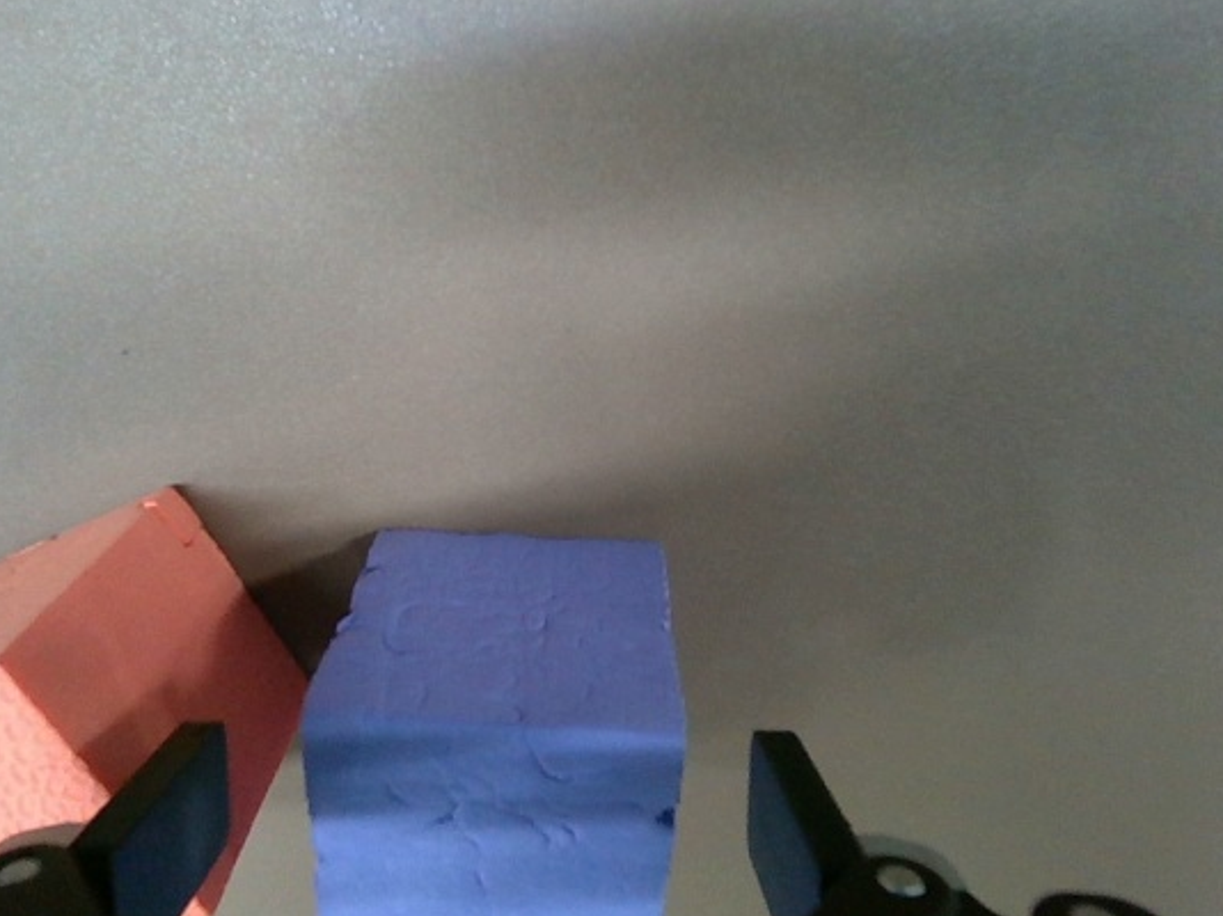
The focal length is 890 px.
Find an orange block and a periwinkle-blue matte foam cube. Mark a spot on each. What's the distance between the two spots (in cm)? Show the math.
Orange block: pixel (12, 706), depth ≈ 13.3 cm
Periwinkle-blue matte foam cube: pixel (495, 717), depth ≈ 13.8 cm
Offset across the image ≈ 7.3 cm
Depth offset = 13.8 - 13.3 = 0.5 cm
Straight-line distance = √(offset across the image² + depth offset²) = √(7.3² + 0.5²) = 7.3 cm
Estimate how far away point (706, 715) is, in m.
0.20
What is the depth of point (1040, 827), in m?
0.21
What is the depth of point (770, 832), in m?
0.14
